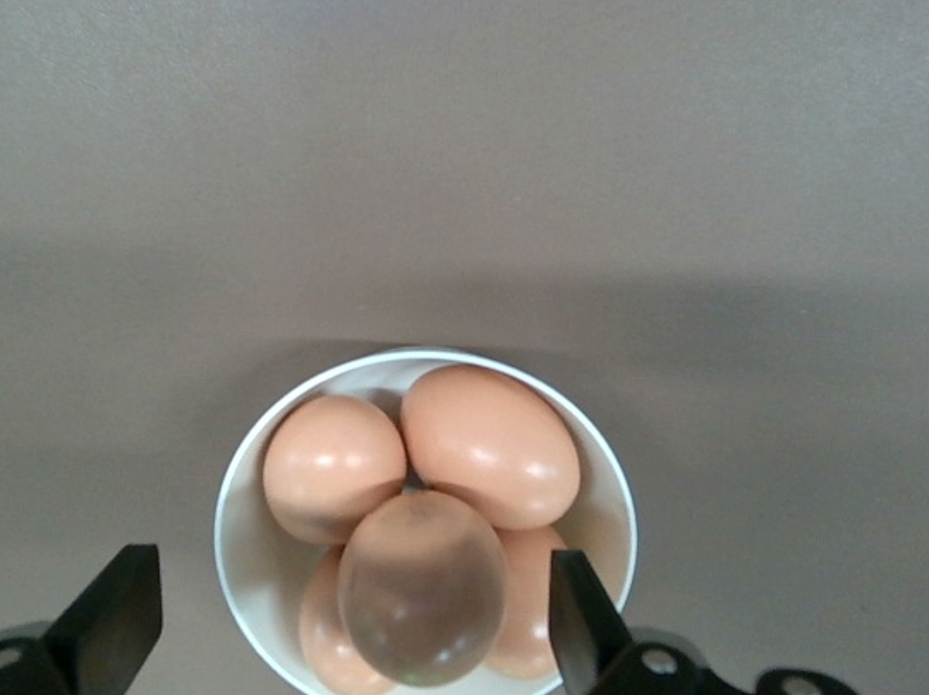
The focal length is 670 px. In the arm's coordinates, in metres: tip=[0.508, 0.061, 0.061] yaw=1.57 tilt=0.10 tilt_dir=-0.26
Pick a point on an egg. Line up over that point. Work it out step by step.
Egg: pixel (490, 443)
Where the gripper would land: (360, 563)
Offset right in the picture ≈ 0.034 m
Offset up in the picture ≈ 0.023 m
Picture right, in the arm's axes = (cos(yaw), sin(yaw)) = (cos(1.57), sin(1.57)) = (0.001, 1.000)
Picture up, in the arm's axes = (-sin(yaw), cos(yaw)) = (-1.000, 0.001)
Move = offset right · picture right + offset up · picture up = 0.034 · (0.001, 1.000) + 0.023 · (-1.000, 0.001) = (-0.023, 0.034) m
Target = tip + move = (0.508, 0.061) + (-0.023, 0.034) = (0.485, 0.095) m
Distance to move = √((-0.023)² + 0.034²) = 0.041 m
Lined up to begin with (within 0.02 m)? 0.041 ≥ 0.02, so no
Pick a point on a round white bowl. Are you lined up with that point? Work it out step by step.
Round white bowl: pixel (265, 568)
Where the gripper would land: (360, 563)
Offset right in the picture ≈ -0.032 m
Offset up in the picture ≈ -0.021 m
Picture right, in the arm's axes = (cos(yaw), sin(yaw)) = (cos(1.57), sin(1.57)) = (0.001, 1.000)
Picture up, in the arm's axes = (-sin(yaw), cos(yaw)) = (-1.000, 0.001)
Move = offset right · picture right + offset up · picture up = -0.032 · (0.001, 1.000) + (-0.021) · (-1.000, 0.001) = (0.021, -0.032) m
Target = tip + move = (0.508, 0.061) + (0.021, -0.032) = (0.529, 0.029) m
Distance to move = √(0.021² + (-0.032)²) = 0.038 m
Lined up (within 0.02 m)? 0.038 ≥ 0.02, so no
